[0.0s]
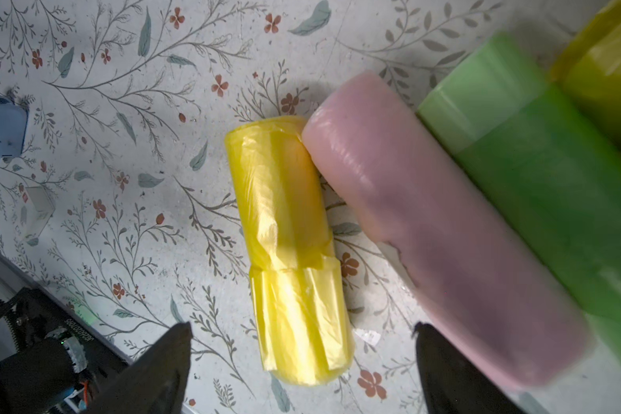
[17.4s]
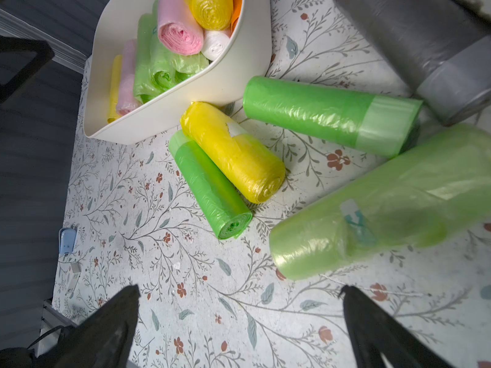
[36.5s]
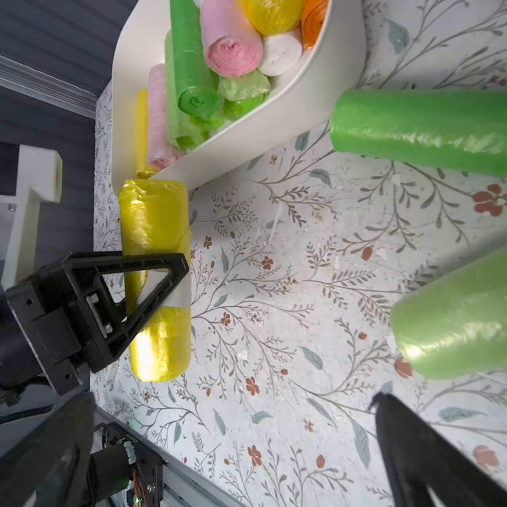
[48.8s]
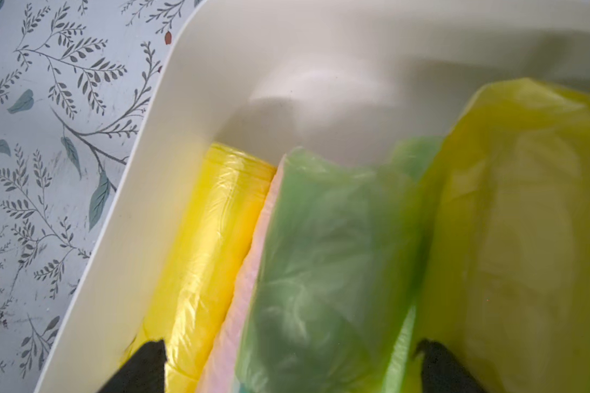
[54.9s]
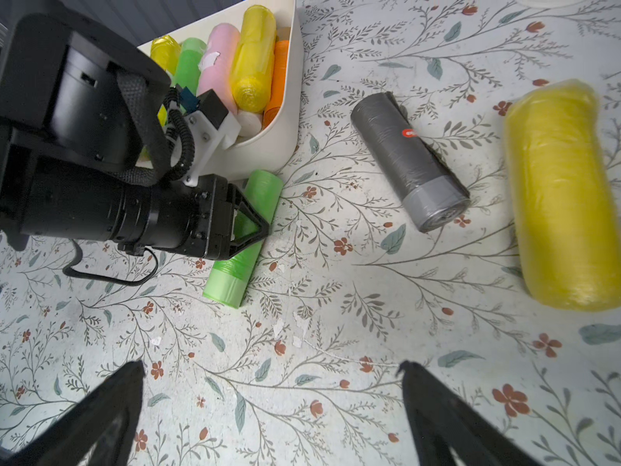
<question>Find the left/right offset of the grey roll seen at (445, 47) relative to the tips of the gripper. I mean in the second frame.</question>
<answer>The left-right offset of the grey roll seen at (445, 47) with respect to the end effector is 128 millimeters to the right.</answer>
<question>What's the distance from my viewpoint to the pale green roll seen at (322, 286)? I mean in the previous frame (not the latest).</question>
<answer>The pale green roll seen at (322, 286) lies at roughly 100 millimeters from the camera.</answer>
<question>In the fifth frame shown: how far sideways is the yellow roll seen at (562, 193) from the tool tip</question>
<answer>To line the gripper up with the yellow roll seen at (562, 193), it needs to move 206 millimeters to the right.</answer>
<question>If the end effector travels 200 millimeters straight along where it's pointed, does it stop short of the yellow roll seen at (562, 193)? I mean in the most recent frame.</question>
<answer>no</answer>
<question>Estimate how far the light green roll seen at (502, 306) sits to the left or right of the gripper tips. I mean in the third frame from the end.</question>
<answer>The lateral move that lines the hand up with the light green roll seen at (502, 306) is 123 millimeters to the right.</answer>
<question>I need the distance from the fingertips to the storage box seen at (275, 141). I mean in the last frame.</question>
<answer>The Euclidean distance from the gripper fingertips to the storage box seen at (275, 141) is 242 millimeters.</answer>
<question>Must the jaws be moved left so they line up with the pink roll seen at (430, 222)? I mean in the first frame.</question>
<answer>no</answer>
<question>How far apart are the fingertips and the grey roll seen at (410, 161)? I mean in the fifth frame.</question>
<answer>From the end effector fingertips to the grey roll seen at (410, 161) it is 224 millimeters.</answer>
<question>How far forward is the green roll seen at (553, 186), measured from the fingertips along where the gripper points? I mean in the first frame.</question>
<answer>Moving straight along its axis, the tool tip reaches the level of the green roll seen at (553, 186) after 28 millimeters.</answer>
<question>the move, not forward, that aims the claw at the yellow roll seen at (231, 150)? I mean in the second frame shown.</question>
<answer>Getting the TCP in line with the yellow roll seen at (231, 150) takes 13 millimeters to the left and 20 millimeters up.</answer>
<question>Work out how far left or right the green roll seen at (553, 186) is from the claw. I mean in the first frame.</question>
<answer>Seen from the wrist camera, the green roll seen at (553, 186) is offset from the fingertips by 92 millimeters to the right.</answer>
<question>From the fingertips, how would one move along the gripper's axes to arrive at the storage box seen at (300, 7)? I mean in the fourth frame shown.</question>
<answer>The fingertips will meet the storage box seen at (300, 7) after a gripper-frame move of 0 millimeters to the right, 71 millimeters up and 112 millimeters forward.</answer>
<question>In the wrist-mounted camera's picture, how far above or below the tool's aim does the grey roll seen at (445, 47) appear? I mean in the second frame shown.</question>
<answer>In the wrist camera image, the vertical offset of the grey roll seen at (445, 47) from the gripper's pointing line is 100 millimeters up.</answer>
